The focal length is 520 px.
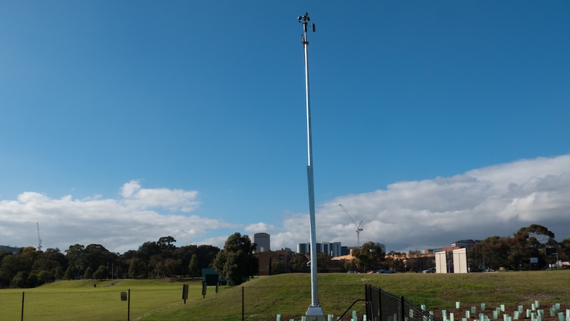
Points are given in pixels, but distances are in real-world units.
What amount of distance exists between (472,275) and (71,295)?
136 ft

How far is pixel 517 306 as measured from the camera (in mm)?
21359

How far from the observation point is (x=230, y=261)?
218ft

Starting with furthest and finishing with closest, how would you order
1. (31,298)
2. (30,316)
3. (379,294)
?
(31,298) > (30,316) > (379,294)

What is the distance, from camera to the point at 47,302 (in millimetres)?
43094

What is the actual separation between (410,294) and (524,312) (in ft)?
27.6

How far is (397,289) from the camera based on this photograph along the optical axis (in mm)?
29469

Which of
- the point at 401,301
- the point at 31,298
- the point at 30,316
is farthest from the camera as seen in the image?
the point at 31,298

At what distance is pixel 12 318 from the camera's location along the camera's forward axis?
98.5 ft

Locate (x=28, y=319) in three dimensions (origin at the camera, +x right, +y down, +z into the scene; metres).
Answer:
(-14.02, 8.68, 28.27)

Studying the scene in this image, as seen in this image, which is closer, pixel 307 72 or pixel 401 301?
pixel 401 301

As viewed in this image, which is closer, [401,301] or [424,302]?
[401,301]

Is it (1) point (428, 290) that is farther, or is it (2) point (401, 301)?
(1) point (428, 290)

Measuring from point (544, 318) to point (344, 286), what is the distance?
46.7ft

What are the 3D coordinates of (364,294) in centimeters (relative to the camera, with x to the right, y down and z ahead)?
(424, 720, 2770)

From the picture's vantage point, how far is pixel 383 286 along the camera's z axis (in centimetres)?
3044

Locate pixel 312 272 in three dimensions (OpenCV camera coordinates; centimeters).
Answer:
(76, 309, 1430)

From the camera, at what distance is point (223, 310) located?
2609 cm

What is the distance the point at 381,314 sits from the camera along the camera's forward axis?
40.7 ft

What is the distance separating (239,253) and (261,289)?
1413 inches

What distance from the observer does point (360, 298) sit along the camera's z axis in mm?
26859

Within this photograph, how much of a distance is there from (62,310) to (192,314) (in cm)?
1303

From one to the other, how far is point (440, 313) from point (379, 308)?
8.91m
